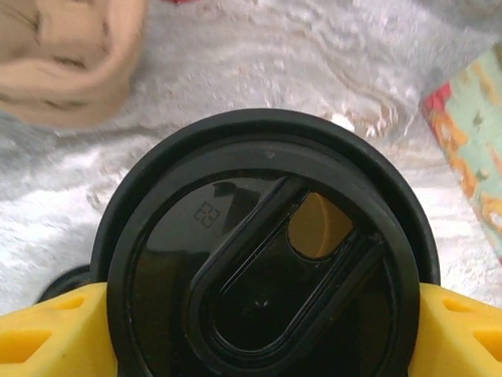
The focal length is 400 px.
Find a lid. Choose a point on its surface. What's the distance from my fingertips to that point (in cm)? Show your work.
Where the fingertips would meet: pixel (261, 310), depth ~ 9.3 cm
Lid: pixel (263, 272), depth ~ 9.6 cm
Forward = object depth - fingertip depth = 9.6 - 9.3 = 0.3 cm
Right of the fingertips ~ 0.1 cm
Down from the fingertips ~ -0.8 cm
Total distance = sqrt(forward**2 + right**2 + down**2) = sqrt(0.3**2 + 0.1**2 + (-0.8)**2) = 0.9 cm
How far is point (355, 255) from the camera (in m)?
0.092
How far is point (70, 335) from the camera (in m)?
0.069
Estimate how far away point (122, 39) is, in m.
0.224
